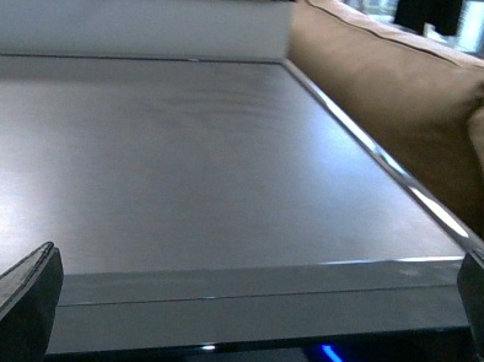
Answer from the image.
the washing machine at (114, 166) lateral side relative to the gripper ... left
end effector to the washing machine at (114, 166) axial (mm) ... 271
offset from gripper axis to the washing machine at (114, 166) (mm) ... left by 88; down by 130
